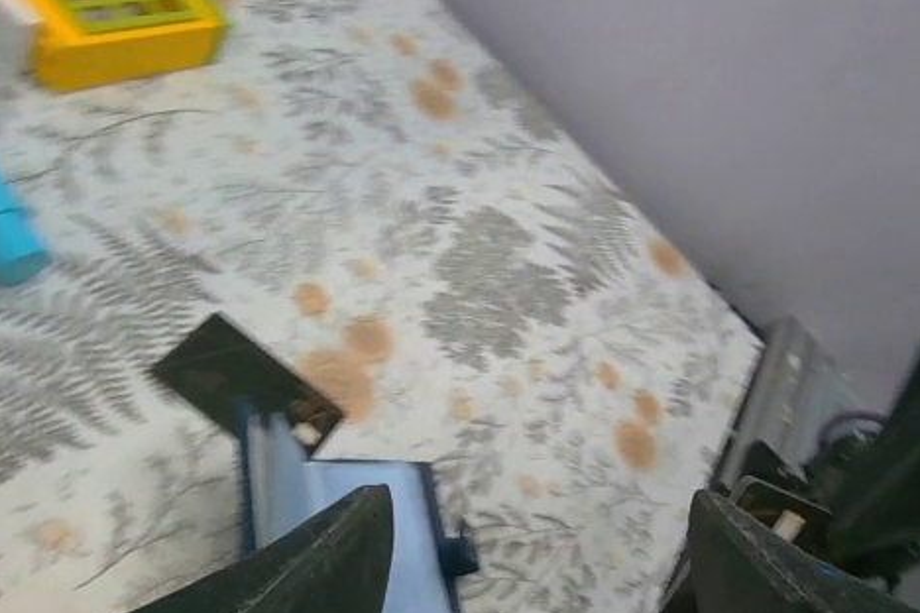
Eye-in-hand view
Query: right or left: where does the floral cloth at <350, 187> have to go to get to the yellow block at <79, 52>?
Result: left
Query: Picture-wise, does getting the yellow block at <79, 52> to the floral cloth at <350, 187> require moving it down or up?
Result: down
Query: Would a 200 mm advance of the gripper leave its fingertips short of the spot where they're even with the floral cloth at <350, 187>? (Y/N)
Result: Y
